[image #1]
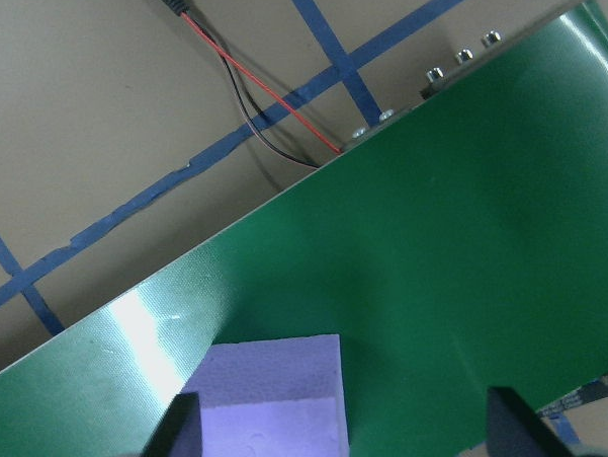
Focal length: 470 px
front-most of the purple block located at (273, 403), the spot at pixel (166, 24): The purple block located at (273, 403).
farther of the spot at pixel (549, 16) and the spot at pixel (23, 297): The spot at pixel (23, 297).
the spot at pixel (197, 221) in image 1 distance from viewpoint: 28.6 cm.
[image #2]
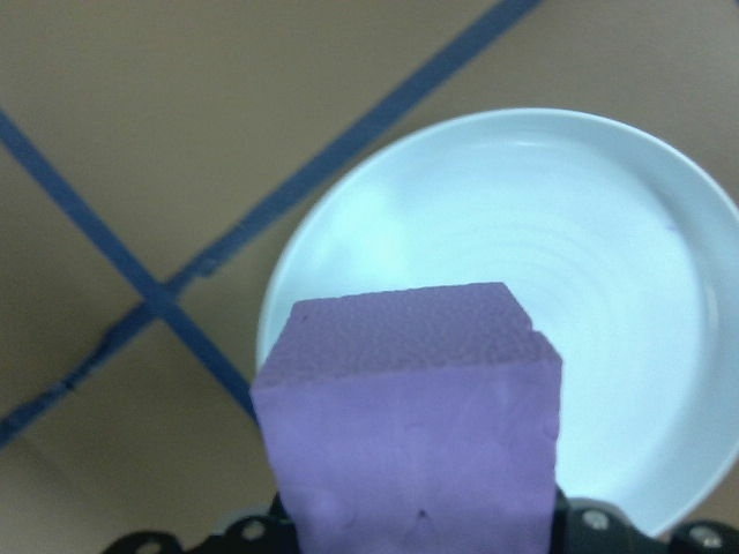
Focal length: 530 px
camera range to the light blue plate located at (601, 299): 20.8 cm.
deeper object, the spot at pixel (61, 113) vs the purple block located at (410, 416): The spot at pixel (61, 113).
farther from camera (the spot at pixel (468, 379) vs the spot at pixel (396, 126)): The spot at pixel (396, 126).
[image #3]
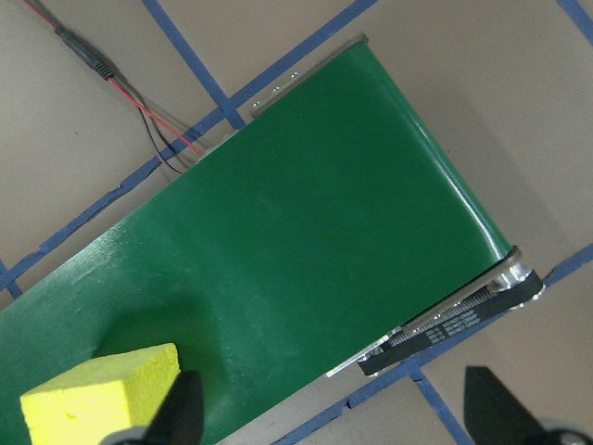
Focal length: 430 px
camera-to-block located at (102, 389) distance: 21.5 cm.
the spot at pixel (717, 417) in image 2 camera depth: 21.2 cm.
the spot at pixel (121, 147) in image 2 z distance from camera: 21.0 cm.
